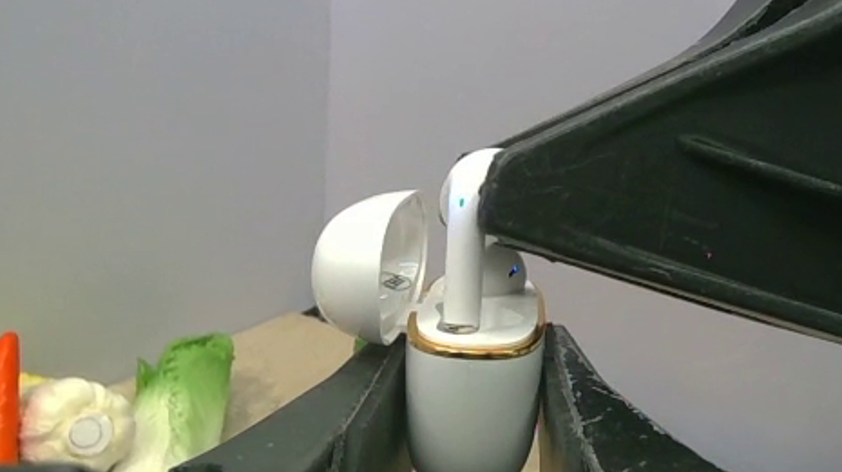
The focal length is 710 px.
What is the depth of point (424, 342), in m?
0.11
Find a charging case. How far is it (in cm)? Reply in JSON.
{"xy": [471, 384], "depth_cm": 10.9}
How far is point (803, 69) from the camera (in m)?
0.12
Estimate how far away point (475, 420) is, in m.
0.11
